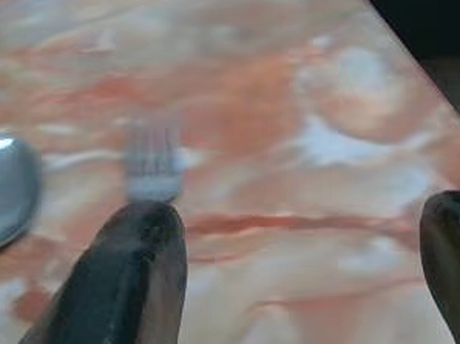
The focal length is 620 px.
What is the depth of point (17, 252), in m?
0.24
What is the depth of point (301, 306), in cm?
21.1
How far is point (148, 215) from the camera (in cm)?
9.0
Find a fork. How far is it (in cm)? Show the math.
Location: (152, 161)
Endpoints: (124, 158), (179, 158)
Size in the image = 179 - 124 = 55 px
Physical size ≈ 2.6 cm
Distance from the camera = focal length * physical size / size in the image = 620 * 2.6 / 55 = 29.3 cm
